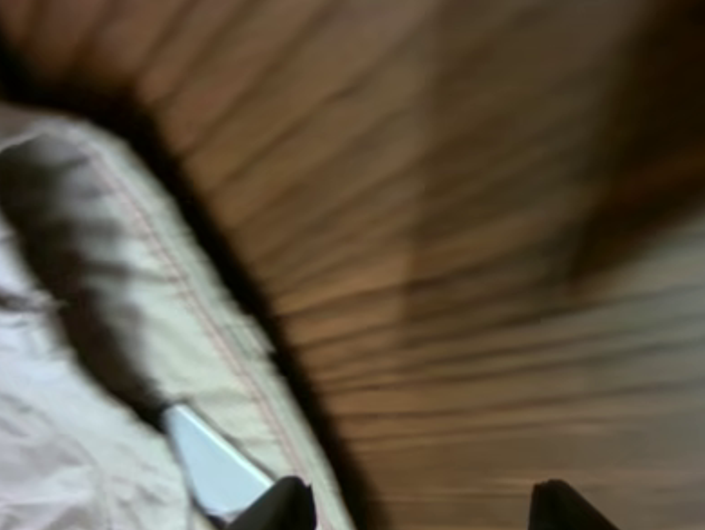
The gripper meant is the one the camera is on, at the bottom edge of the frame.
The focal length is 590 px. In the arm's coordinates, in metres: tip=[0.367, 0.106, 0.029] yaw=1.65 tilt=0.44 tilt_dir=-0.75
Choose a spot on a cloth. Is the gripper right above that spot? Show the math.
Cloth: at (46, 317)
Going straight down, the gripper lands at: (479, 349)
Error right in the picture ≈ -0.105 m
Error up in the picture ≈ -0.011 m (as if seen from straight overhead; perspective puts the point's pixel above the landing spot)
Picture right, in the arm's axes = (cos(yaw), sin(yaw)) = (cos(1.65), sin(1.65)) = (-0.079, 0.997)
Picture up, in the arm's axes = (-sin(yaw), cos(yaw)) = (-0.997, -0.079)
Move = error right × picture right + error up × picture up = -0.105 × (-0.079, 0.997) + (-0.011) × (-0.997, -0.079) = (0.019, -0.104) m
Target = tip + move = (0.367, 0.106) + (0.019, -0.104) = (0.386, 0.002) m
Distance to move = √(0.019² + (-0.104)²) = 0.106 m
Lined up (within 0.02 m)? 0.106 ≥ 0.02, so no
